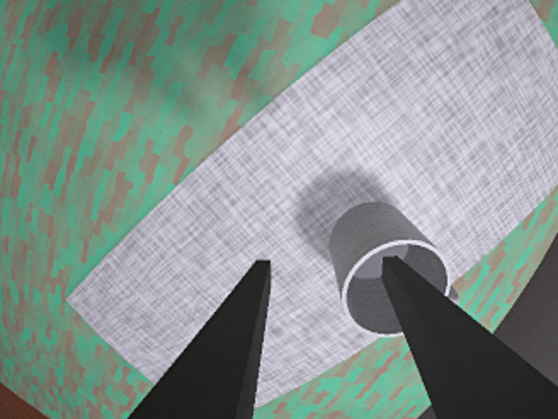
Check whether the distance from the camera to the mug located at x=366, y=286 is below 0.65 m. (Y/N) Answer: Y
Of the spot at pixel x=324, y=86 and the spot at pixel x=414, y=368, which sits deeper in the scene? Answer: The spot at pixel x=414, y=368 is further.
Please report the distance between the lens and the spot at pixel x=313, y=118. (in metres) Answer: Roughly 0.28 m from the viewpoint.
